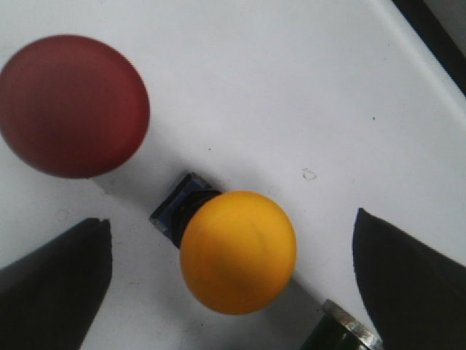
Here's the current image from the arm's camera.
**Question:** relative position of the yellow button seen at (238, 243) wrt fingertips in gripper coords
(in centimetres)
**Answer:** Right 0cm, up 1cm, back 0cm.

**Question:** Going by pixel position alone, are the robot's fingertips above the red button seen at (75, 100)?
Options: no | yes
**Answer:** no

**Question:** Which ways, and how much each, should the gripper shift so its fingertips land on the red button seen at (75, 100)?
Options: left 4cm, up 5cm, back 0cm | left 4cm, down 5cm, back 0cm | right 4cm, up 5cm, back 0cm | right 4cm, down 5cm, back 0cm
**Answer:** left 4cm, up 5cm, back 0cm

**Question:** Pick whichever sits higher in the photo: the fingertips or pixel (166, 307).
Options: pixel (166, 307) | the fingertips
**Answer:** the fingertips

